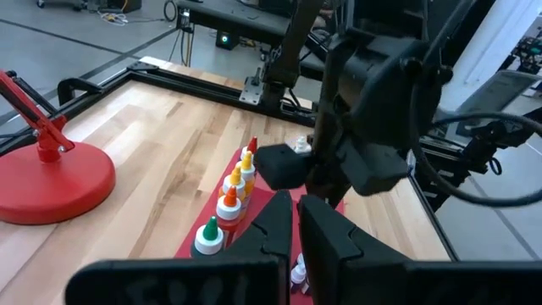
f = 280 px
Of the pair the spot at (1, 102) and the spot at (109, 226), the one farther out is the spot at (1, 102).
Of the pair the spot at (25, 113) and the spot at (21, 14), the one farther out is the spot at (21, 14).
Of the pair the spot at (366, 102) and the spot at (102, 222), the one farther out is the spot at (102, 222).
